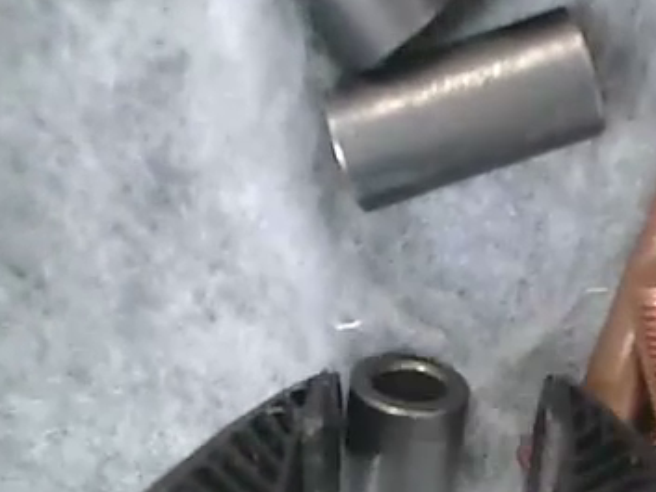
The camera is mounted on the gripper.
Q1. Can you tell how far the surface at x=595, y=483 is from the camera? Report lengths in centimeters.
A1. 9.9 cm.

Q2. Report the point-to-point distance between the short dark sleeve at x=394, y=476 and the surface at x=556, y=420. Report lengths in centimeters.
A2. 2.5 cm.

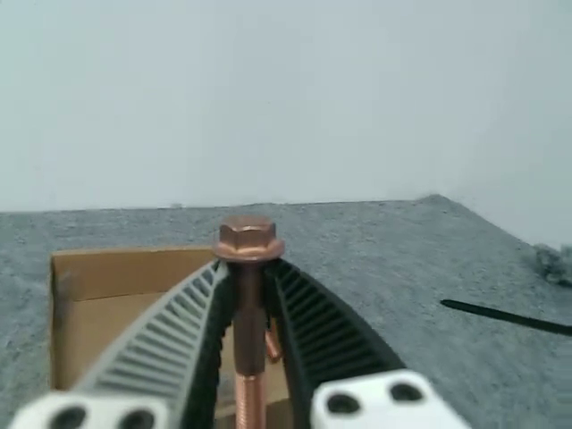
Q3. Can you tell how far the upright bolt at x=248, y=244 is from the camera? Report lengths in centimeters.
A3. 11.9 cm.

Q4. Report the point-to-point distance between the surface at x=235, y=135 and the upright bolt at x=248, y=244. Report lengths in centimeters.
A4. 45.8 cm.

